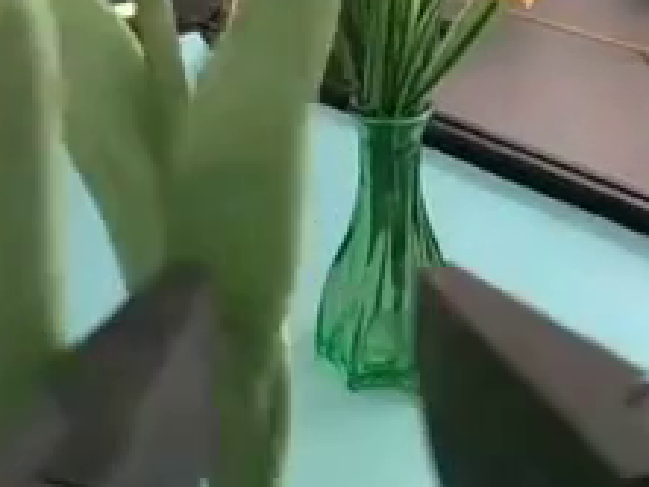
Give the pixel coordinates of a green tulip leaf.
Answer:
(251, 403)

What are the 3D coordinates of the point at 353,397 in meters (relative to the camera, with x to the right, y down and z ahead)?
(0.012, 0.068, 0.442)

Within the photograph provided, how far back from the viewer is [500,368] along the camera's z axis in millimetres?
80

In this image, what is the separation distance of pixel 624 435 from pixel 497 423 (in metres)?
0.013

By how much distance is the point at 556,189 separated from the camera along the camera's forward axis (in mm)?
602

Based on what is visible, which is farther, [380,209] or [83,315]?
[83,315]

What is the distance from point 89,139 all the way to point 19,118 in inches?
0.84

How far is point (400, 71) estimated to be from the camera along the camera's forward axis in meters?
0.376

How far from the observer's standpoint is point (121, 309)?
88 mm

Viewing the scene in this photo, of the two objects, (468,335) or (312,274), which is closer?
(468,335)

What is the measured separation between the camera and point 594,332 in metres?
0.485

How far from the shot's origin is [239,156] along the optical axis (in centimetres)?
11.6

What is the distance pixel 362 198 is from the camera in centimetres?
41.9

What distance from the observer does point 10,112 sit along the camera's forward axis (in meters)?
0.099

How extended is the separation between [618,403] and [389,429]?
0.357 meters

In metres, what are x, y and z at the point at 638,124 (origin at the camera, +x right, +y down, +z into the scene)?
(0.893, -0.346, 2.802)

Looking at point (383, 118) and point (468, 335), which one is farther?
point (383, 118)

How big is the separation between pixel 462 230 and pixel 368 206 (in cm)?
16.0
